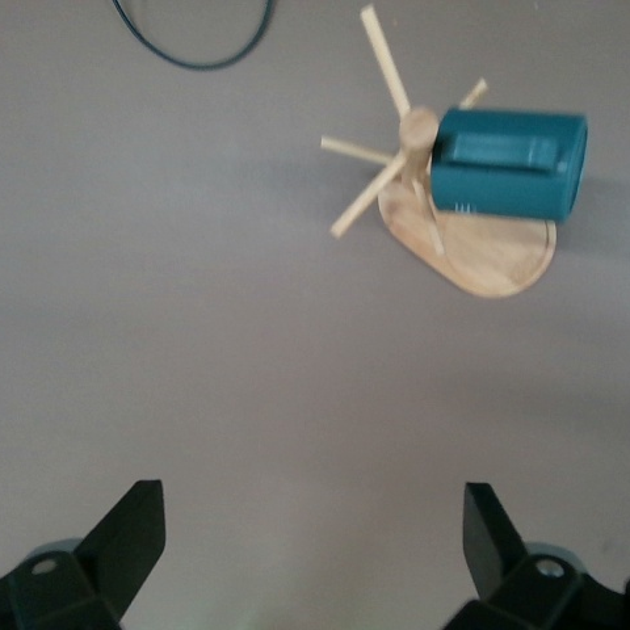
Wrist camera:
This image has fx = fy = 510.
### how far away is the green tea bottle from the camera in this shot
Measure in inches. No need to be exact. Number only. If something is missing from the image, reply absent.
absent

